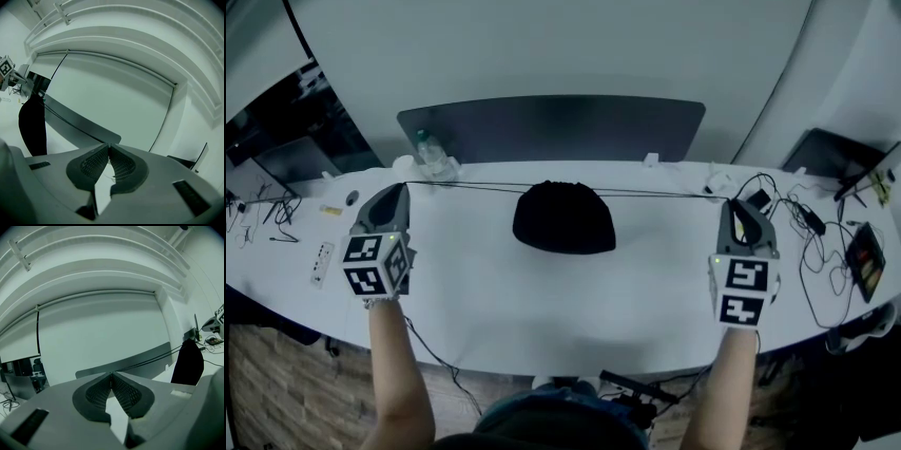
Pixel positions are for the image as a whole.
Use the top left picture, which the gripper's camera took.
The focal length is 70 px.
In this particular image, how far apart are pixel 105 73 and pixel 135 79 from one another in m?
0.347

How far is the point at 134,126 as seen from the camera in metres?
0.658

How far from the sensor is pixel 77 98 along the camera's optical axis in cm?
72.7

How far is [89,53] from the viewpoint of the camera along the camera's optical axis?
0.739m

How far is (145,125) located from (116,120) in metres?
0.312

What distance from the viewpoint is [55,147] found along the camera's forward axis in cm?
44.6

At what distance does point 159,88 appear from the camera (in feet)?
2.136

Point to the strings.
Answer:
(71, 124)

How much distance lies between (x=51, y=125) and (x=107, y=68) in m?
0.847

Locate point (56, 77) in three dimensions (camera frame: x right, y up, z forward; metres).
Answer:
(-0.889, 0.555, 0.791)

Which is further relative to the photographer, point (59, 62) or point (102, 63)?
point (59, 62)

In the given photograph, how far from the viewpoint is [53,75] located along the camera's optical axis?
80.2cm

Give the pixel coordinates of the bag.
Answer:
[33,126]

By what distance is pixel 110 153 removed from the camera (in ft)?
0.329

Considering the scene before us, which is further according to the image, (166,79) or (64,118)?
(166,79)

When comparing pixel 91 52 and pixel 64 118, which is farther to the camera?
pixel 91 52

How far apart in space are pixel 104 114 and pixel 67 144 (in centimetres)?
44.2

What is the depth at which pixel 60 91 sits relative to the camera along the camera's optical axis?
0.763m

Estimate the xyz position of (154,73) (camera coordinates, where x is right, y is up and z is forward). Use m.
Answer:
(0.500, 0.450, 0.640)
